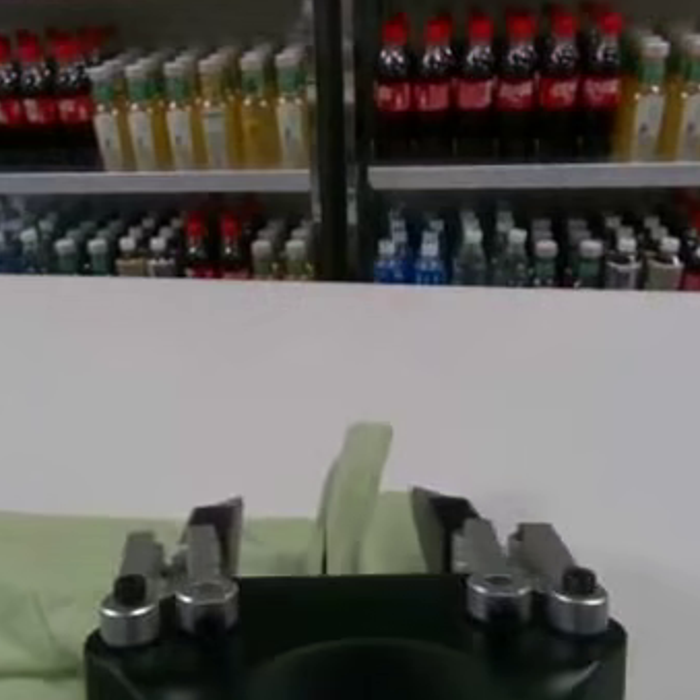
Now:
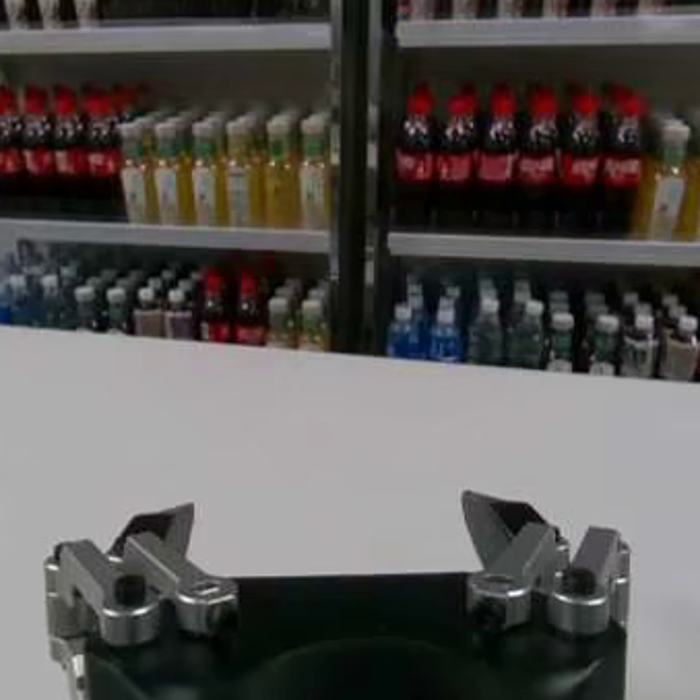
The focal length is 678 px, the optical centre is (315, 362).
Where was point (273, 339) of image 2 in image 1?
[256, 278]
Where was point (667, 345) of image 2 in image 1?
[650, 267]
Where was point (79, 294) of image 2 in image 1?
[59, 247]
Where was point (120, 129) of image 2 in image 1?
[89, 73]
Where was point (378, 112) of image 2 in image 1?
[353, 45]
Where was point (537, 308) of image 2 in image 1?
[521, 237]
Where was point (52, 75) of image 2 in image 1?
[14, 20]
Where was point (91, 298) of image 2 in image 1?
[72, 251]
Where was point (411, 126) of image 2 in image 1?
[388, 56]
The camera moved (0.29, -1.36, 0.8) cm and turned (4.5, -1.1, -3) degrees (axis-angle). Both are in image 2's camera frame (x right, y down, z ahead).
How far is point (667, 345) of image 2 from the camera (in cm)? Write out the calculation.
Match in image 1: (650, 267)
Lens distortion: small
With the camera's turn undone = (650, 267) rotated by (-4.5, 1.1, 3) degrees = (667, 338)
Disparity in y = 338 − 345 = -7 px, too small to triangulate
Depth by eye ≈ 122.9 cm
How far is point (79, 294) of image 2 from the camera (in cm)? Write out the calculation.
Match in image 1: (59, 247)
Lens distortion: small
With the camera's turn undone = (59, 247) rotated by (-4.5, 1.1, 3) degrees = (81, 289)
Disparity in y = 289 − 294 = -5 px, too small to triangulate
Depth by eye ≈ 145.3 cm
